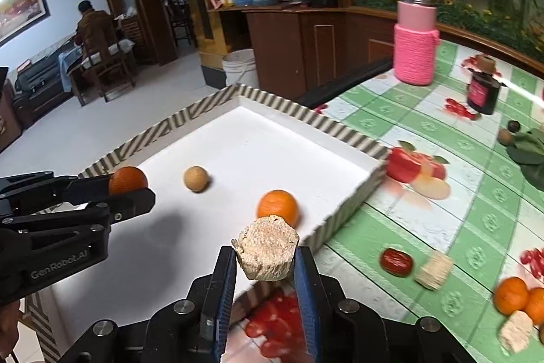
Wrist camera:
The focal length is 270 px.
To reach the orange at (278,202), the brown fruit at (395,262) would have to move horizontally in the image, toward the left.
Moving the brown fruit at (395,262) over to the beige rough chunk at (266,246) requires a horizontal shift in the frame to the left.
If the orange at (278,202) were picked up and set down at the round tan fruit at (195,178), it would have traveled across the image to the left.
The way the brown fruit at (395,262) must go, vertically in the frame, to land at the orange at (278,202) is up.
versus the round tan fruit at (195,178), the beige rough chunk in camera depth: closer
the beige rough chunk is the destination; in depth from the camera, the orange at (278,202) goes closer
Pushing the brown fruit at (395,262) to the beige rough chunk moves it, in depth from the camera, closer
